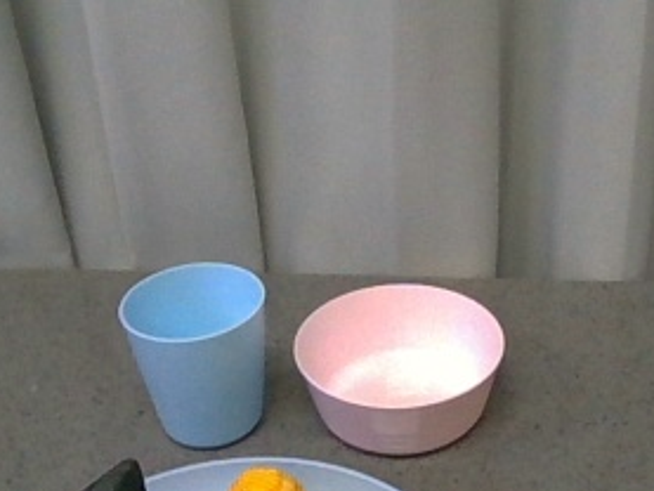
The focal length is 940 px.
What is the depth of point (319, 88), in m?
0.624
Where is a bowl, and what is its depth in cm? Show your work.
Pixel: (400, 357)
Edge pixels: (301, 369), (496, 369)
Size in the image = 496 − 301 = 195 px
True size ≈ 11.3 cm
Depth = focal length × true size / size in the image = 940 × 11.3 / 195 = 54.5 cm
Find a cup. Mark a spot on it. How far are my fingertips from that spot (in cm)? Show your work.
Where the fingertips would meet: at (514, 484), depth ≈ 10.0 cm
Cup: at (220, 402), depth ≈ 50.8 cm
Ahead = object depth − fingertip depth = 50.8 − 10.0 = 40.8 cm
Right of the fingertips ≈ -12.6 cm
Down from the fingertips ≈ 4.7 cm
Distance = √(ahead² + right² + down²) = √(40.8² + (-12.6)² + 4.7²) = 43.0 cm
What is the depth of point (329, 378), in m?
0.560
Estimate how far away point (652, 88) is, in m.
0.620
